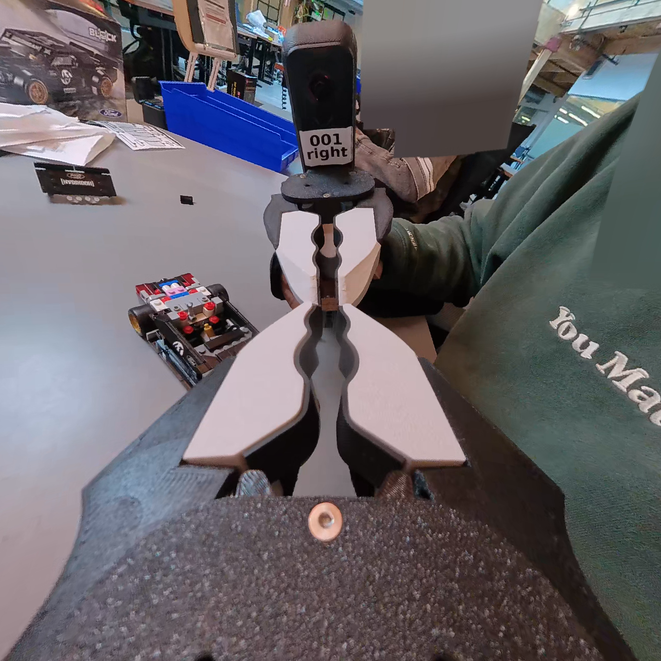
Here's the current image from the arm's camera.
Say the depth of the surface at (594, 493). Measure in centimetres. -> Close to 14.4 centimetres.
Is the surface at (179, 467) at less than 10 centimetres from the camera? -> Yes
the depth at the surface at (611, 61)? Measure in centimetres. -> Roughly 436.9 centimetres.
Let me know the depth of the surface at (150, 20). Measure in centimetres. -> Roughly 227.4 centimetres.
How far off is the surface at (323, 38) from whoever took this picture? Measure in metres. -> The surface at (323, 38) sits about 0.155 metres away.
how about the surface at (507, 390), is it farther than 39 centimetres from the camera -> No
